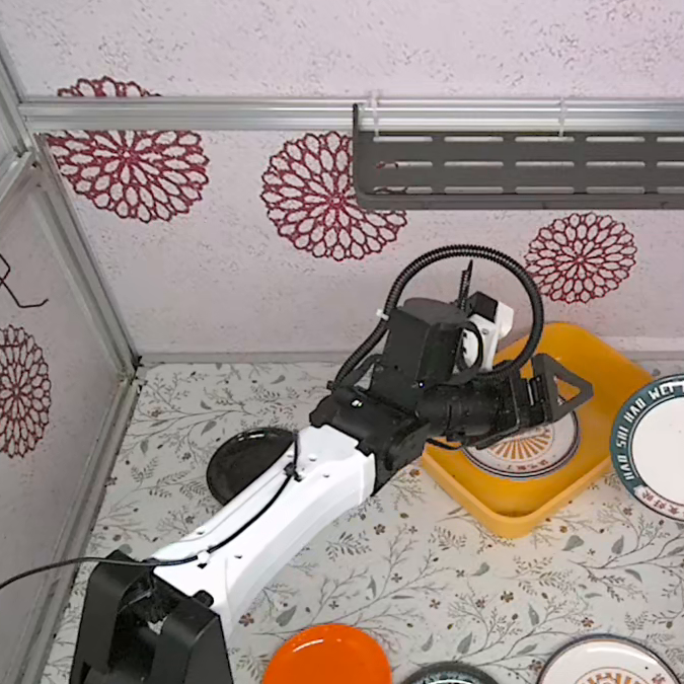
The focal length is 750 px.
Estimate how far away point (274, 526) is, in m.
0.523
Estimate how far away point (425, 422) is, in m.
0.645
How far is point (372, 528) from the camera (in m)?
1.038
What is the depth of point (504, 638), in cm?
93.4
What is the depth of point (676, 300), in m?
1.223
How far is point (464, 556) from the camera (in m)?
1.011
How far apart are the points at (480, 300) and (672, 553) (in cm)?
47.2
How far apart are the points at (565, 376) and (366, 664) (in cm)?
43.0
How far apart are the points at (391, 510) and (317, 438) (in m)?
0.478
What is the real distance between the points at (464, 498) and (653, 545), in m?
0.268
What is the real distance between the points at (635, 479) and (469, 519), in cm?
28.9
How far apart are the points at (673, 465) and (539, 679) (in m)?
0.294
